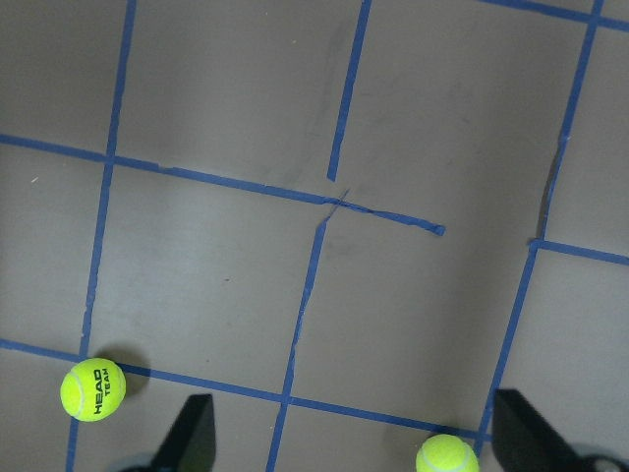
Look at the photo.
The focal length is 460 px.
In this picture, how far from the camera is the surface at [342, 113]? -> About 49.2 cm from the camera.
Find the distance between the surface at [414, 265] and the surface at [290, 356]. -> About 17.7 cm apart.
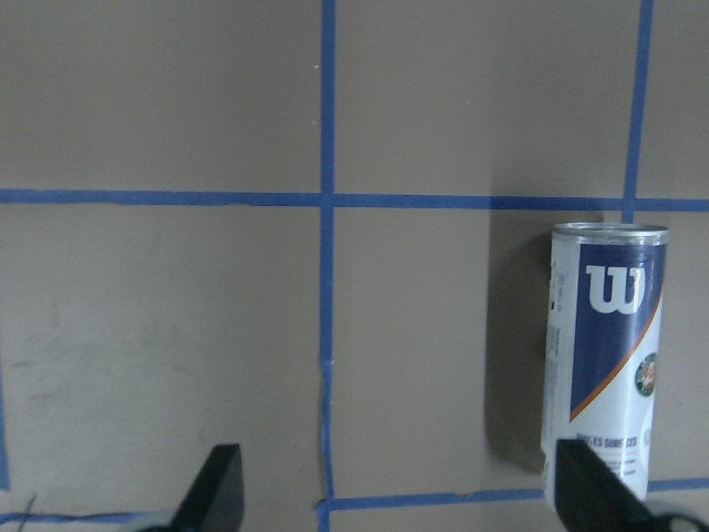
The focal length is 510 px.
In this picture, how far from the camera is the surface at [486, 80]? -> About 37.8 cm from the camera.
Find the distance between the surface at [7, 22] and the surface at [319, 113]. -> About 21.5 cm apart.
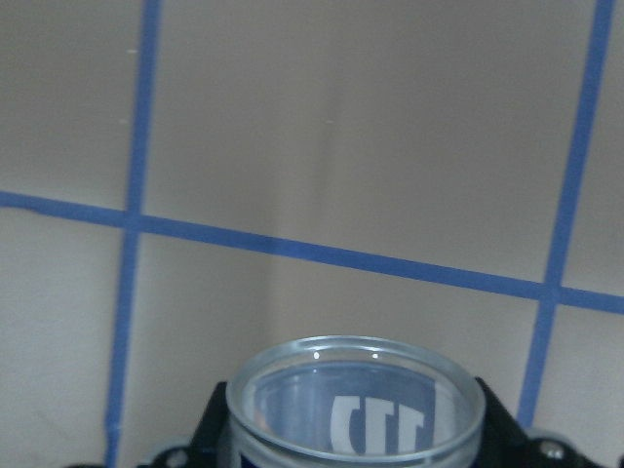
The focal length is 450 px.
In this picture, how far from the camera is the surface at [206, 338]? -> About 27.3 cm from the camera.
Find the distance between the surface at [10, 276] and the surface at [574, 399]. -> About 34.6 cm apart.
